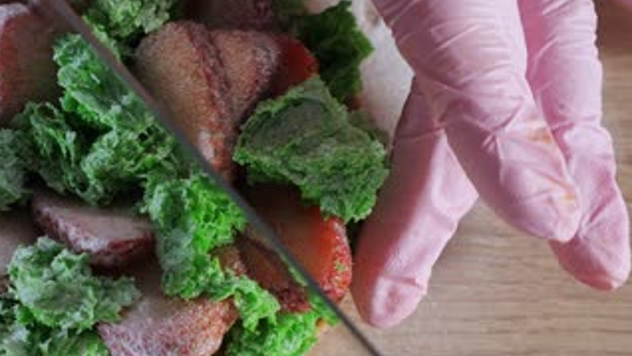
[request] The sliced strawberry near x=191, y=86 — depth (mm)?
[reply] 430 millimeters.
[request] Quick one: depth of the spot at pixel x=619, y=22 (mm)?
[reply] 519 millimeters.
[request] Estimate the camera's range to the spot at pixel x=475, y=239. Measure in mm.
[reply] 489 millimeters.
